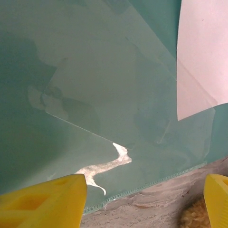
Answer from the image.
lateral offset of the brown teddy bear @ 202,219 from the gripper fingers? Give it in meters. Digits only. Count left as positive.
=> -0.058
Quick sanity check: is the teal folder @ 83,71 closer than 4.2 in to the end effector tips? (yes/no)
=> yes
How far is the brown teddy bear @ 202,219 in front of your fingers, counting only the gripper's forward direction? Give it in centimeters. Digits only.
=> 5.3
